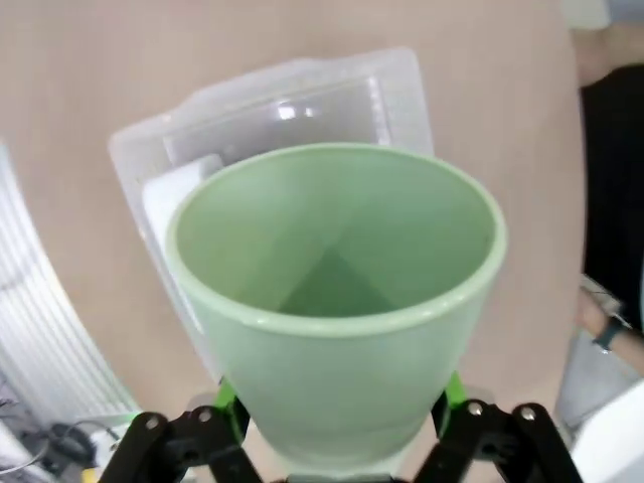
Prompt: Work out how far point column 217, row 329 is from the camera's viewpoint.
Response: 3.0 in

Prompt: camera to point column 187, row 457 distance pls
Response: 4.0 in

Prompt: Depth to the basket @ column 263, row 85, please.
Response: 8.3 in

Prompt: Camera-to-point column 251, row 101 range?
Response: 11.1 in

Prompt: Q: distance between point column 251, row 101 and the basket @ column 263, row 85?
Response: 3.0 in

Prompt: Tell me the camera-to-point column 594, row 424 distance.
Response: 21.6 in

